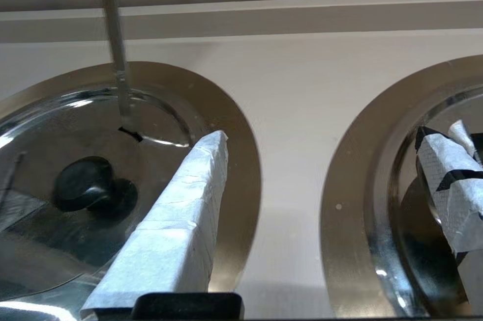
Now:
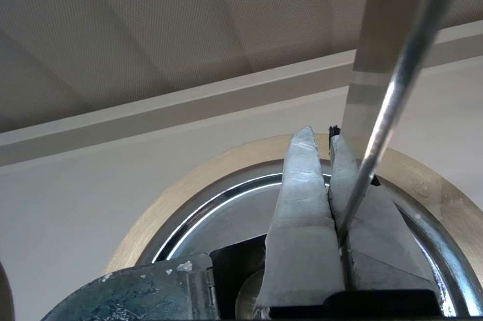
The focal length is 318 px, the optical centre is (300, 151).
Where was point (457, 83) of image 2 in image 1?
out of view
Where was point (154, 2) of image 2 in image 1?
out of view
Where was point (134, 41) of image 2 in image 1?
out of view
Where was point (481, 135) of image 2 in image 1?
out of view
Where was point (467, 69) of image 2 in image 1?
out of view
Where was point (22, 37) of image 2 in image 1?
out of view
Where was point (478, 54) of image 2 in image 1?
out of view
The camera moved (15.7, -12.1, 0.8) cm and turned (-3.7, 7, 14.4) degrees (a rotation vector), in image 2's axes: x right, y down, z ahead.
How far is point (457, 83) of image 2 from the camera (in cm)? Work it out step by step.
Same point in image 1: out of view, so can't triangulate
Depth by eye ≈ 27.1 cm
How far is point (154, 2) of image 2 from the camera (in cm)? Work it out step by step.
Same point in image 1: out of view, so can't triangulate
Depth by eye ≈ 20.5 cm
